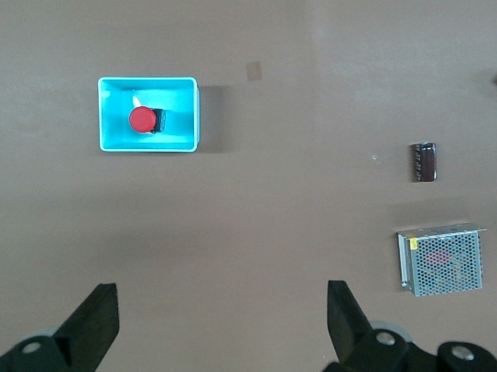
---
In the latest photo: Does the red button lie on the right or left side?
Left.
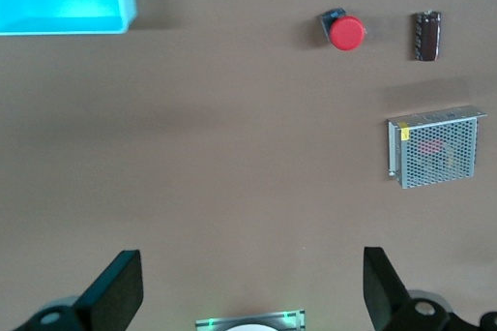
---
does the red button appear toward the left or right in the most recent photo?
Right.
